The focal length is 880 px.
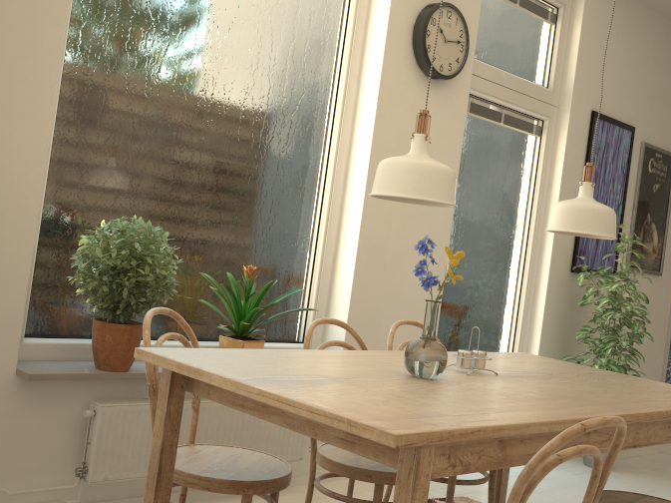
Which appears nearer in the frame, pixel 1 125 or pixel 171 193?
pixel 1 125

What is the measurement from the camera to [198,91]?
11.7 ft

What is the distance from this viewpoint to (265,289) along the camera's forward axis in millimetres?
3548

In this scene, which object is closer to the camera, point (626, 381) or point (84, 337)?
point (626, 381)

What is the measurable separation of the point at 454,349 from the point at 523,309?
637 mm

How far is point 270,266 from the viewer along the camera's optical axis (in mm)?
3942

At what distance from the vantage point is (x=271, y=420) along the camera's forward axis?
2.07 meters

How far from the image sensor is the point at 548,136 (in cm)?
523

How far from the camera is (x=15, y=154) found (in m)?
2.89

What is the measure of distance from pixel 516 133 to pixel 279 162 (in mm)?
1754

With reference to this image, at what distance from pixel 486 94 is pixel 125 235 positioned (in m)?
2.39

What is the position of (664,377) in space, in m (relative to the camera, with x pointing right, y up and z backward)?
(2.40, -0.92, -6.45)

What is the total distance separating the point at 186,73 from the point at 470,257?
6.69 feet

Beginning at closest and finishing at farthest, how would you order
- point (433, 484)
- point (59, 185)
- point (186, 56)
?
point (59, 185), point (186, 56), point (433, 484)

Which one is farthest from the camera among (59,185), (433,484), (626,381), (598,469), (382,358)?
(433,484)

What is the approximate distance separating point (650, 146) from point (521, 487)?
4765mm

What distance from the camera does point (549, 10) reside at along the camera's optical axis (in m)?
5.18

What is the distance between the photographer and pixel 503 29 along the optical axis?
4.87 m

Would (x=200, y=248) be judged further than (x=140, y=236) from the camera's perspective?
Yes

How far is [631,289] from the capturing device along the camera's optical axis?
5.11 meters

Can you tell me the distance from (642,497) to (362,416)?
1.50 m

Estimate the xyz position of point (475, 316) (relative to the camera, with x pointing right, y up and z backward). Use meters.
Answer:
(0.78, -0.37, -4.96)

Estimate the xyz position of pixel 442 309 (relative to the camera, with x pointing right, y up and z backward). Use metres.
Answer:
(0.57, -0.31, -4.74)
